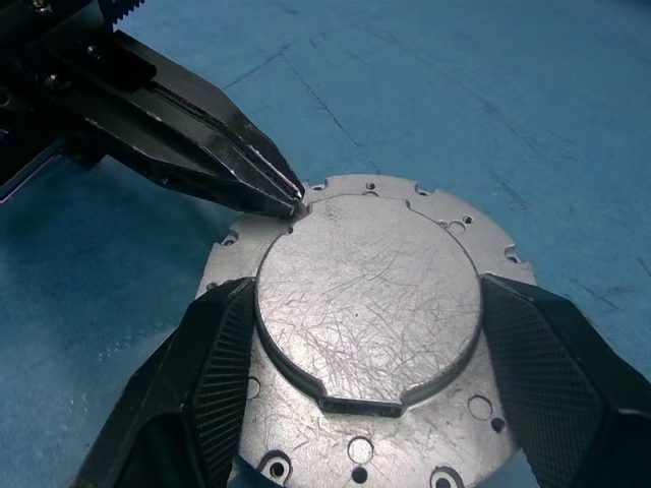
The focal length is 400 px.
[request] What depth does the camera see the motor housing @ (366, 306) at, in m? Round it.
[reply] ~0.10m
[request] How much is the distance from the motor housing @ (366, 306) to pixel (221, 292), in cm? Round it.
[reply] ~3cm
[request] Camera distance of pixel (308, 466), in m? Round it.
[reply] ~0.08m
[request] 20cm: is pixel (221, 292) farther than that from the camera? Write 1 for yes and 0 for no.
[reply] 0
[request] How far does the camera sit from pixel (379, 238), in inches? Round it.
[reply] ~4in
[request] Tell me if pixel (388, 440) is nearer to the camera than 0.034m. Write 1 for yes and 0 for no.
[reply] 0
